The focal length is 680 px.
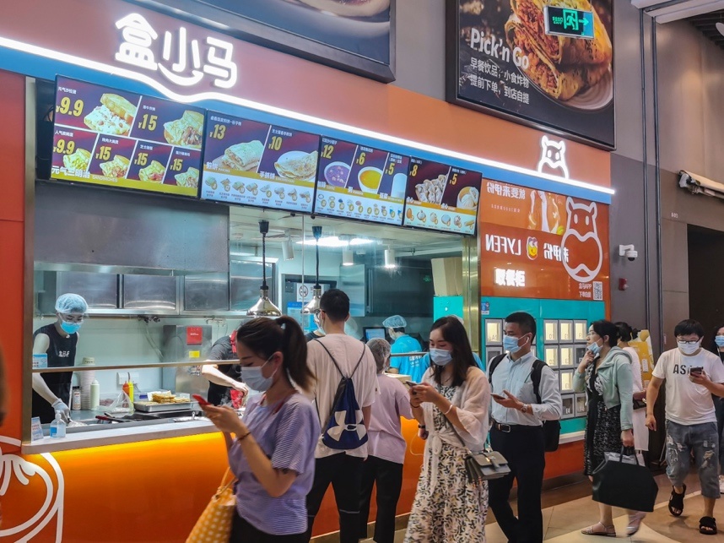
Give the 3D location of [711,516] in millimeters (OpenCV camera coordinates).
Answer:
(2828, 1978, 5508)

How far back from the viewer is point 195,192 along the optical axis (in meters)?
4.61

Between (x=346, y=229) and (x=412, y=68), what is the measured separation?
1.58 m

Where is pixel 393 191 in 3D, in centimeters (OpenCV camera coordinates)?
(27, -68, 581)

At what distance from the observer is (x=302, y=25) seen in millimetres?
5230

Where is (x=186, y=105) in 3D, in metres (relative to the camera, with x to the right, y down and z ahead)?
(-1.14, -1.08, 4.43)

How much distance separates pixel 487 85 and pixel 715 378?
3.34m

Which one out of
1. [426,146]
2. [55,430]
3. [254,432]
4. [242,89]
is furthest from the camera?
[426,146]

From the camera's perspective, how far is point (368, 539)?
5246mm

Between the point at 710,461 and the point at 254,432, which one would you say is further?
the point at 710,461

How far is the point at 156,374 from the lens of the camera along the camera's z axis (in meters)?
6.93

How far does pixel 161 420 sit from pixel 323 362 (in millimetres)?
1384

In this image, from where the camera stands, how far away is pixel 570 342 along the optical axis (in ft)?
24.5

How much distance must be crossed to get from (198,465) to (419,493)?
1592mm

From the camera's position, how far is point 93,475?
3.92 meters

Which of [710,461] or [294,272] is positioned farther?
[294,272]

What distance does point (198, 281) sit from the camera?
673 cm

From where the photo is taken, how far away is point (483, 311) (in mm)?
6598

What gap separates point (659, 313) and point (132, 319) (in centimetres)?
639

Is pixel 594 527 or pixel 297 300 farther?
pixel 297 300

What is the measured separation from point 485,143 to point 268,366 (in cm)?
483

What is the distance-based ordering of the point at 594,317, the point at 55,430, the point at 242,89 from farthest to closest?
the point at 594,317 > the point at 242,89 > the point at 55,430

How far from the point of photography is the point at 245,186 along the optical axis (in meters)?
4.82
